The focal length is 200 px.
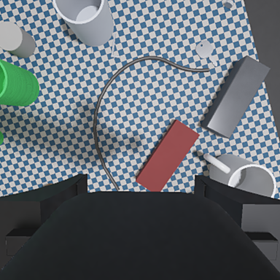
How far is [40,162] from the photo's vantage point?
388 millimetres

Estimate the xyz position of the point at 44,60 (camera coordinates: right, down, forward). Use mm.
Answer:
(-176, -146, 366)

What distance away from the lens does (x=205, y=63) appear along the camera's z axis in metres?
0.364

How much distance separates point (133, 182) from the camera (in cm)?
39.0

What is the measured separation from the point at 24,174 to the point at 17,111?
123 mm

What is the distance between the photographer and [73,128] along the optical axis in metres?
0.380

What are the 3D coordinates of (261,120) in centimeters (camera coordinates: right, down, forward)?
(22.5, -3.6, 37.4)

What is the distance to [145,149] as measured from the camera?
382mm

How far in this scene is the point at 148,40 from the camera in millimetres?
360

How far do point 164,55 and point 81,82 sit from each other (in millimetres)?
159

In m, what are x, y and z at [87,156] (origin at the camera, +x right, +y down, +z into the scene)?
(-0.102, 0.032, 0.385)

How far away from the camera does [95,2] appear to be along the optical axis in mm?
340

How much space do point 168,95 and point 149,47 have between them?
9.2 cm

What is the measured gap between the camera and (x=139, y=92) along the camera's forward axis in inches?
14.60

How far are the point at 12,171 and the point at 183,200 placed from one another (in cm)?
42.2

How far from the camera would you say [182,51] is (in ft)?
1.187
